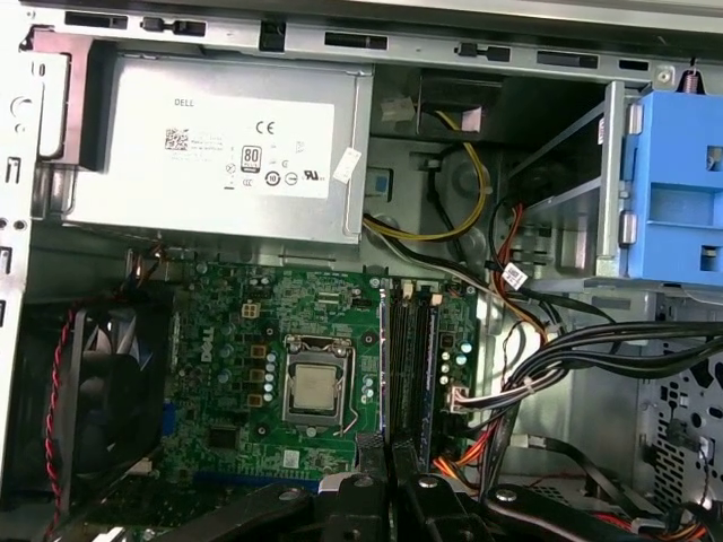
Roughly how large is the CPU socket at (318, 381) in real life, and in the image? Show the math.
True size ≈ 6.5 cm
Edge pixels: (317, 425), (320, 336)
Size in pixels = sqrt((320 - 317)^2 + (425 - 336)^2) = 89 px
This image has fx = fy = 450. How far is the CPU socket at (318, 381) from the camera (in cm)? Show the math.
Depth = focal length * true size / size in pixels = 450 * 6.5 / 89 = 32.9 cm
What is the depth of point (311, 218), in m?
0.20
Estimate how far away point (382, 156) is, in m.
0.35
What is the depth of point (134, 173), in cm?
19.9
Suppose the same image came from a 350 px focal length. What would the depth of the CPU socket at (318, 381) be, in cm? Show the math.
Depth = focal length * true size / size in pixels = 350 * 6.5 / 89 = 25.6 cm
